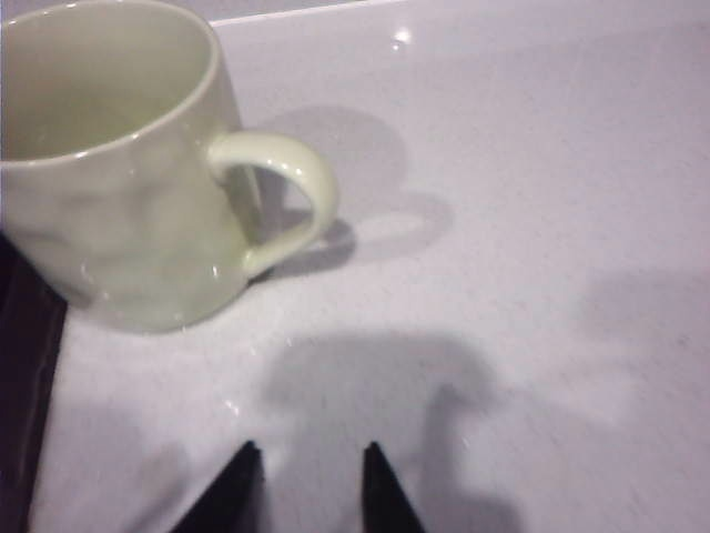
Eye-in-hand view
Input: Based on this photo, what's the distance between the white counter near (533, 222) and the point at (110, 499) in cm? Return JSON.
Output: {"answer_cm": 19.6}
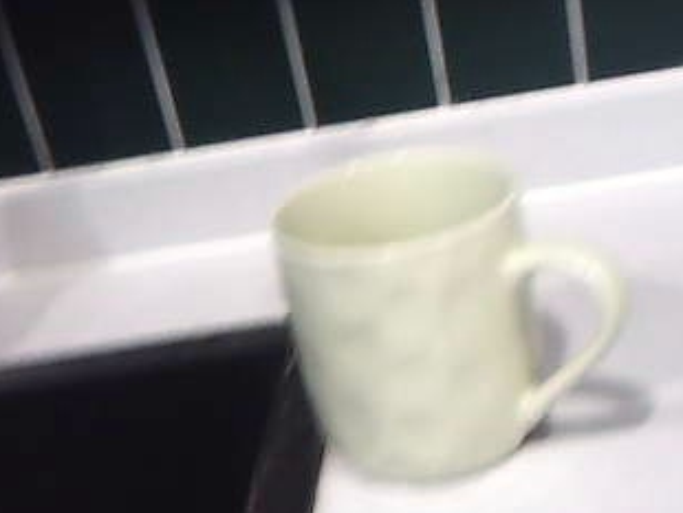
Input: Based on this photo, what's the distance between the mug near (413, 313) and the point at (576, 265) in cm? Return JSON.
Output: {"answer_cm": 5.4}
